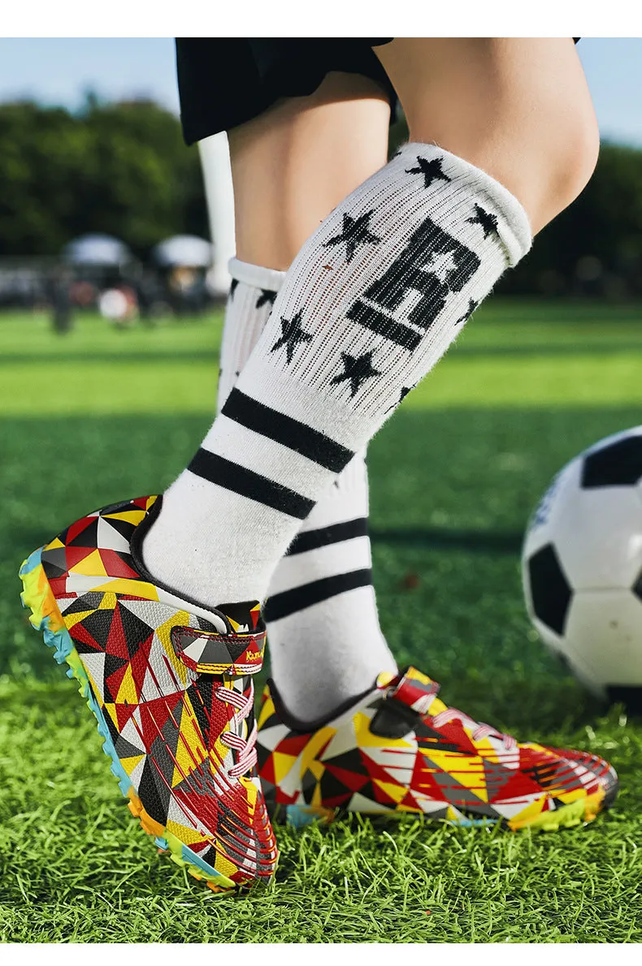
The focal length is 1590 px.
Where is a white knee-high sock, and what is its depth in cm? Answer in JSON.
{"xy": [336, 364], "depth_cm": 79.8}
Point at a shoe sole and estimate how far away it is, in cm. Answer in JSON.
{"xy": [69, 654], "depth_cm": 86.3}
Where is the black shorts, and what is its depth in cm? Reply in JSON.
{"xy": [261, 75], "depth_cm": 90.5}
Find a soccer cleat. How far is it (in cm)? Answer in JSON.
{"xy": [159, 691], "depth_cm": 85.1}
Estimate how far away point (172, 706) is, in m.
0.85
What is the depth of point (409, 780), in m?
0.95
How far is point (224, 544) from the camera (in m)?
0.83
